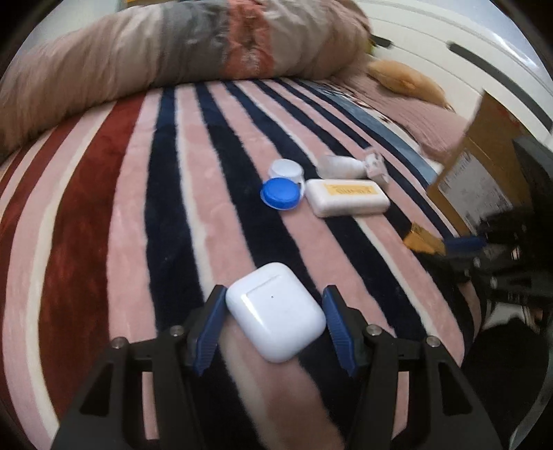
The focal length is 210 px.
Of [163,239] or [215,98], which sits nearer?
[163,239]

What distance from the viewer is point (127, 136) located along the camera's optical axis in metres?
0.207

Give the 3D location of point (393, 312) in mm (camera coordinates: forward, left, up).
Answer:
(129, -85, -56)

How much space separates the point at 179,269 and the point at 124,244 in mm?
49

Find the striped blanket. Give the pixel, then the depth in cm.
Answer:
(114, 215), 13.4 cm

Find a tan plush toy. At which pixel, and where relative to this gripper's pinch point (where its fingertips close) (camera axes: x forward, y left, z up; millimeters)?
[404, 78], offset (215, -321, 424)

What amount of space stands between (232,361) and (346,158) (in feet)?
0.675

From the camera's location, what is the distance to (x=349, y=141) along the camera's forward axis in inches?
10.92

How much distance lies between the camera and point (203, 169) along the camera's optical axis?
0.600ft

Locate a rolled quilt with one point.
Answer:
(172, 52)

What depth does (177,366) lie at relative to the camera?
0.182 ft

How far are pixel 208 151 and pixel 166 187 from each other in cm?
6.6

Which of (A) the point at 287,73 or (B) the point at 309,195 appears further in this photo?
(A) the point at 287,73

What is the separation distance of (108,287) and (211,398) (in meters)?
0.093

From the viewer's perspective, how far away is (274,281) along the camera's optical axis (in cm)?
11.3

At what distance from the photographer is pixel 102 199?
14.0 centimetres

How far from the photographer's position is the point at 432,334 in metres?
0.120

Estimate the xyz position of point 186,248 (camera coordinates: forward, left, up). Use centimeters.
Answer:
(13.3, 5.9, -0.9)

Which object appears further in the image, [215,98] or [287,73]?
[287,73]

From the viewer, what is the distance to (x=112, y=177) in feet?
0.521
